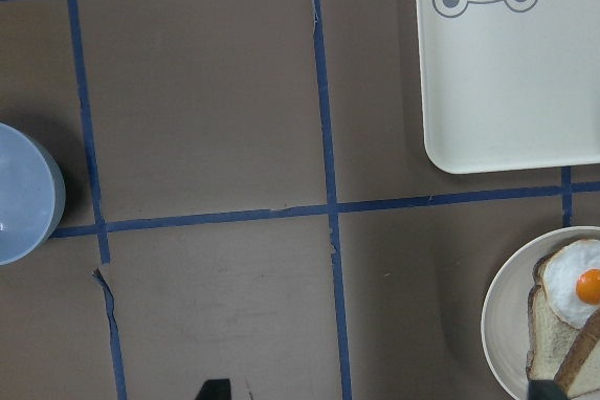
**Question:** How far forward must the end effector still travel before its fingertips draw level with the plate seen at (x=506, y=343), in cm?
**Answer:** Estimated 33.8 cm.

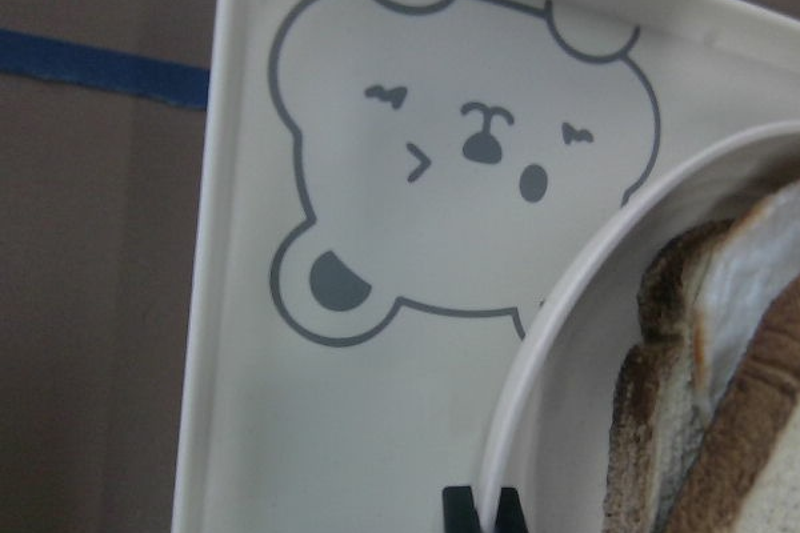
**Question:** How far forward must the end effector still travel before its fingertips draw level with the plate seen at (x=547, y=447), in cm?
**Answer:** Estimated 1.8 cm.

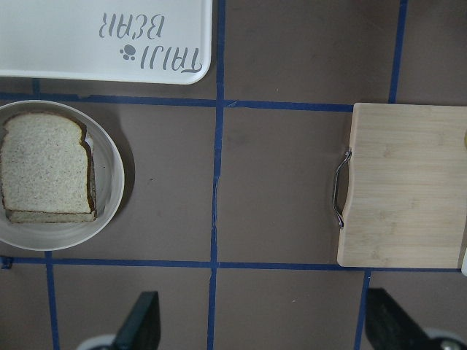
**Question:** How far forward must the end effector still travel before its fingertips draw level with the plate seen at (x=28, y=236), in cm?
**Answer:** Estimated 32.0 cm.

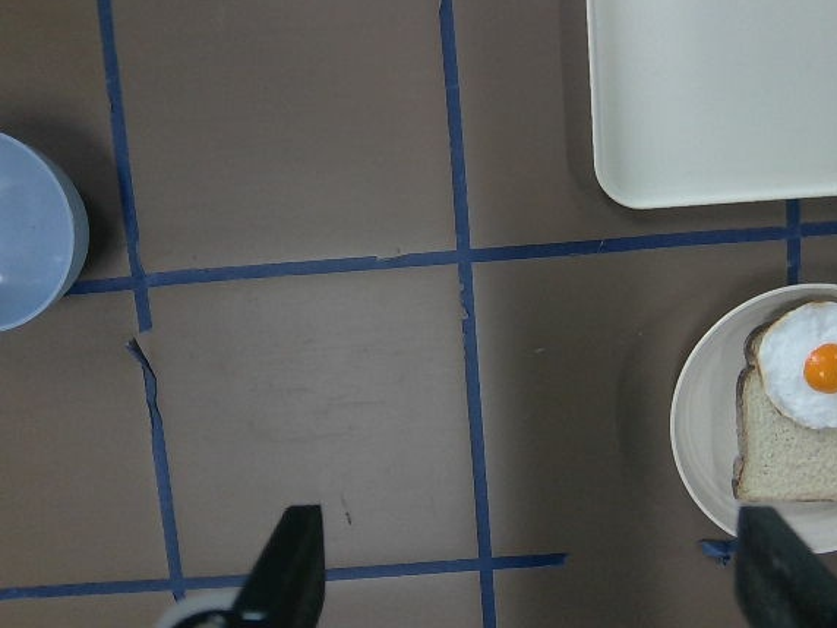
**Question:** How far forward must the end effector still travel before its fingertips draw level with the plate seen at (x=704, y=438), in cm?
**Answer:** Estimated 33.9 cm.

